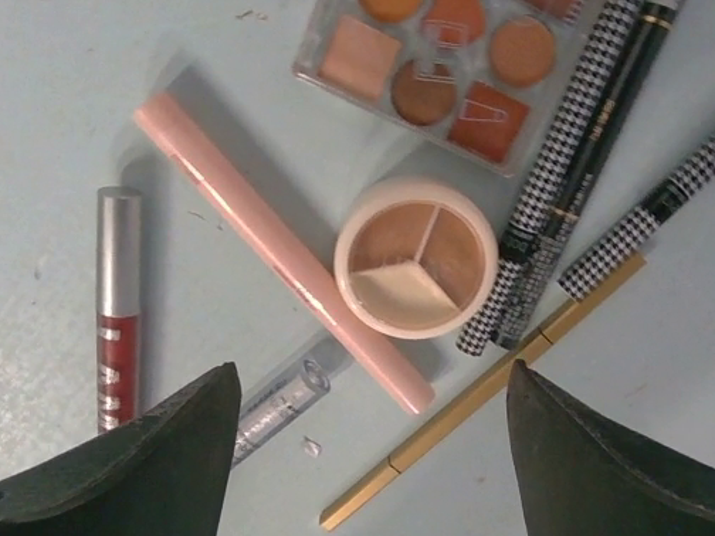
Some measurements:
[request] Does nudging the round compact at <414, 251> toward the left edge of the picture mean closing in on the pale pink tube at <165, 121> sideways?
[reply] Yes
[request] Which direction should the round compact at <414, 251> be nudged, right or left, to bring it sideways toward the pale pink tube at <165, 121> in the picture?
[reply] Left
